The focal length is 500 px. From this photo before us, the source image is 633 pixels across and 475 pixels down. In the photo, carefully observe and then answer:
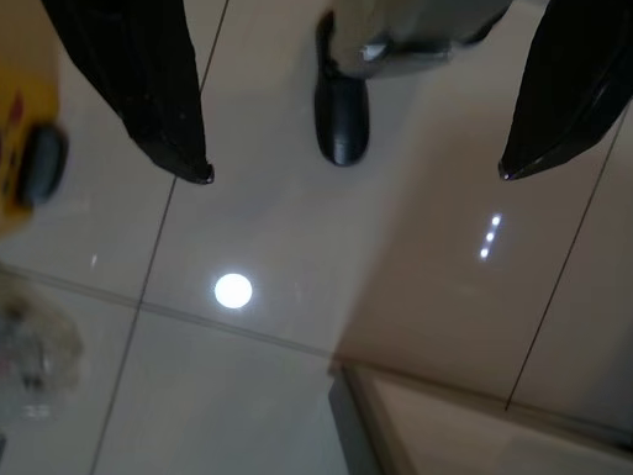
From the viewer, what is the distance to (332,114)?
0.617m

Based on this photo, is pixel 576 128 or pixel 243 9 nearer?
pixel 576 128

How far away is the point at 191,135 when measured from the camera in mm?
99

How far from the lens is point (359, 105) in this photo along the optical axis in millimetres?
617

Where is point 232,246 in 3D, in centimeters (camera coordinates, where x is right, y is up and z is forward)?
(-11.4, -1.1, 68.3)

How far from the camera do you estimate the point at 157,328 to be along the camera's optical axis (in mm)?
692

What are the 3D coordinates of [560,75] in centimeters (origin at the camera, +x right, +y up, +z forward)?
(4.3, 2.9, 8.7)

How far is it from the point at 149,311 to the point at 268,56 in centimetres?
37.7

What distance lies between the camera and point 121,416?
2.315ft

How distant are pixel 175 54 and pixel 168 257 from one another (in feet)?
2.021

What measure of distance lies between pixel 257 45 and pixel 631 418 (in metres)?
0.866

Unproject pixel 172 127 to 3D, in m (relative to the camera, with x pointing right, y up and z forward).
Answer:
(-0.025, 0.019, 0.087)

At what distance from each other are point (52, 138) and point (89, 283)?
19.5 cm

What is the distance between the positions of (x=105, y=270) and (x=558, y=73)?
668 millimetres

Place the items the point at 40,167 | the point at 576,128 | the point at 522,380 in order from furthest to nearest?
the point at 522,380
the point at 40,167
the point at 576,128

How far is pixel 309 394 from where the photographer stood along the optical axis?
2.429ft

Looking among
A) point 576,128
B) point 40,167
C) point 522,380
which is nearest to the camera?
point 576,128

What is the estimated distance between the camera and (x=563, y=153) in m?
0.093

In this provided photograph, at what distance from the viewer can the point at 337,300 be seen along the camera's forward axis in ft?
2.345

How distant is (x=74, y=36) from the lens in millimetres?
68

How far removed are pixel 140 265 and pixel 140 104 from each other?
0.634m
